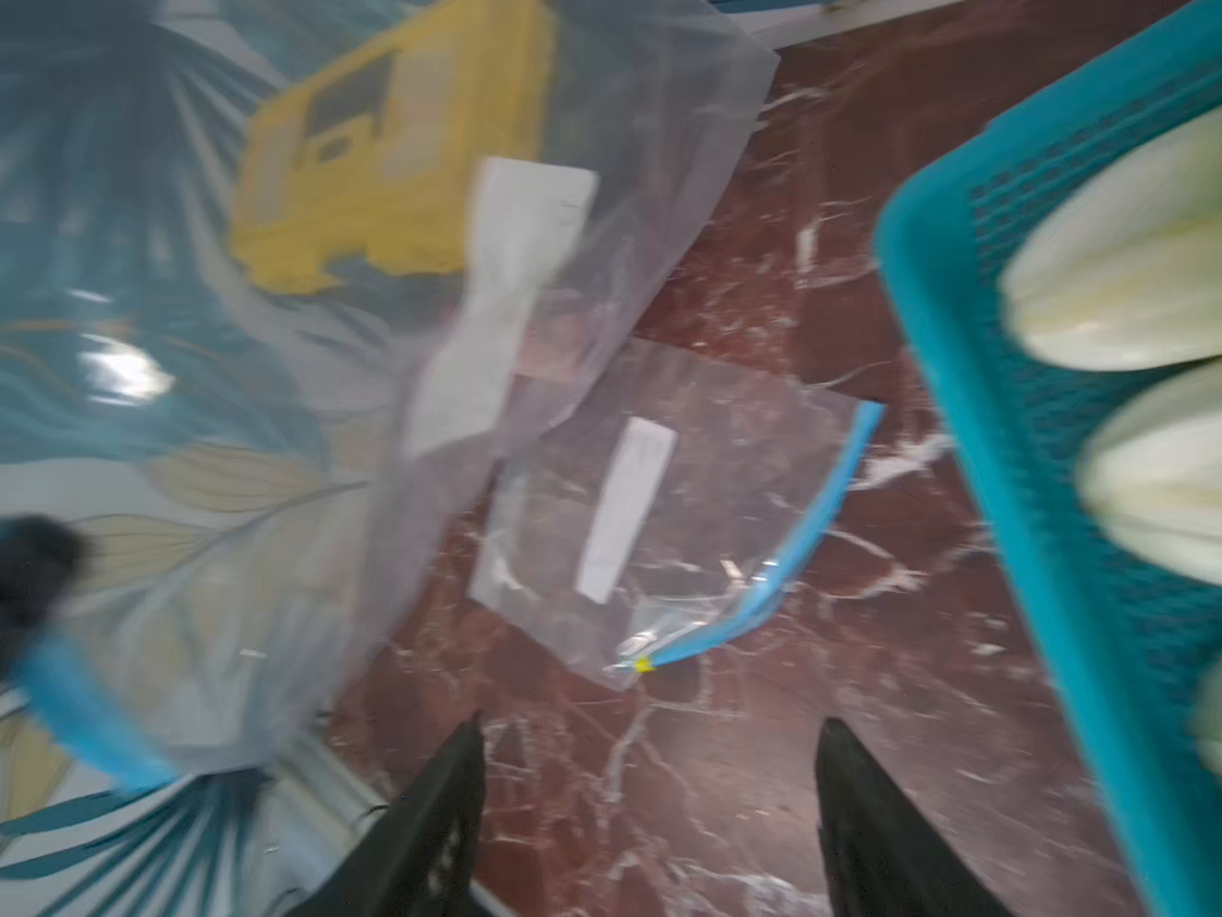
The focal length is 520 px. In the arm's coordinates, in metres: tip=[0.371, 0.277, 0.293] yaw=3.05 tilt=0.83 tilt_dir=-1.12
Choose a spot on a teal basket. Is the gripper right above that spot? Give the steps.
Teal basket: pixel (1129, 625)
Where the gripper would land: (862, 628)
Error right in the picture ≈ 0.132 m
Error up in the picture ≈ 0.008 m
Picture right, in the arm's axes = (cos(yaw), sin(yaw)) = (cos(3.05), sin(3.05)) = (-0.996, 0.091)
Picture up, in the arm's axes = (-sin(yaw), cos(yaw)) = (-0.091, -0.996)
Move = error right × picture right + error up × picture up = 0.132 × (-0.996, 0.091) + 0.008 × (-0.091, -0.996) = (-0.132, 0.004) m
New position = tip + move = (0.371, 0.277) + (-0.132, 0.004) = (0.239, 0.281) m
Distance to move = √((-0.132)² + 0.004²) = 0.132 m
Lined up (within 0.02 m)? 0.132 ≥ 0.02, so no
